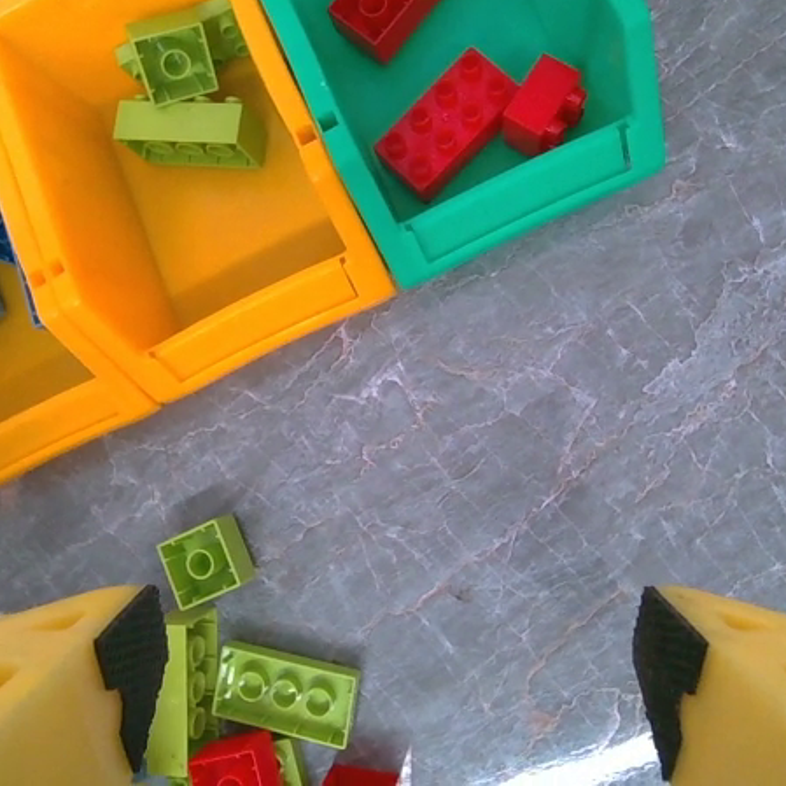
> If this photo were mirrored horizontally, on which side of the gripper would the lime green brick at pixel column 207, row 562 appear, right or left?
Right
> Which way should a virtual pan shift the view, left or right, so that the green container at pixel column 526, row 2 drifts toward the edge?
Left
> Suppose the picture were reflected as in a mirror. Where would the lime green lego at pixel column 296, row 697 sit relative to the gripper, left or right?
Right
